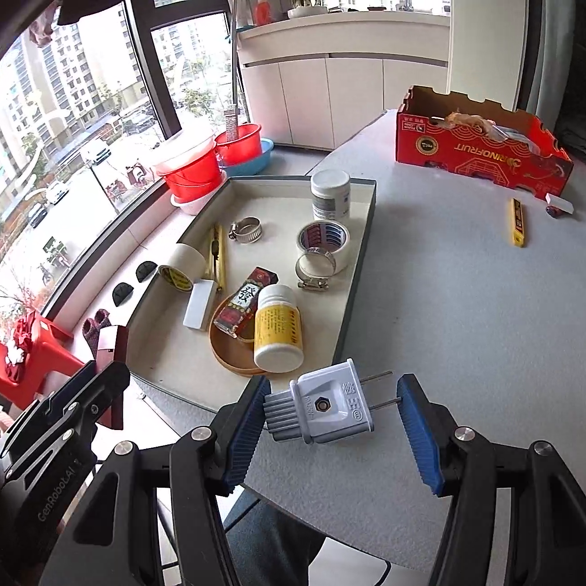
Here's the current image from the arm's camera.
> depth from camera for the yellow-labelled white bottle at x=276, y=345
17.8 centimeters
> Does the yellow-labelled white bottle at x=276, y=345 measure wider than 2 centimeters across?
yes
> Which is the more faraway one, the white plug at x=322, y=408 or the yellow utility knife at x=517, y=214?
the yellow utility knife
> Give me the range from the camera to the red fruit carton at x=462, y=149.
33.4 centimeters
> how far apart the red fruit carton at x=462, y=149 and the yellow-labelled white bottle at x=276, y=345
38.1 centimeters
